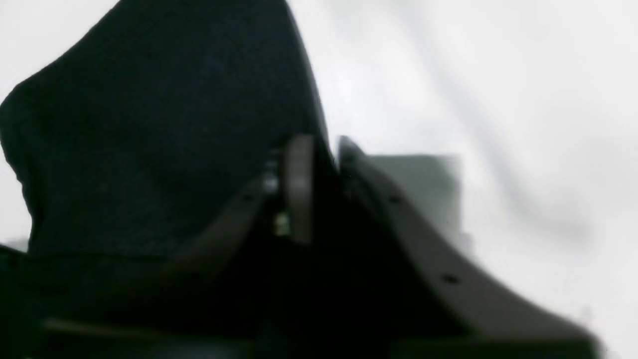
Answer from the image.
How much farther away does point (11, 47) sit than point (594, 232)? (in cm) I'd say 4.7 cm.
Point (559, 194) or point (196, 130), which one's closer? point (559, 194)
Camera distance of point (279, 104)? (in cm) The camera is 12.2 cm from point (279, 104).
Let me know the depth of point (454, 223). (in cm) It's about 11.8 cm away.
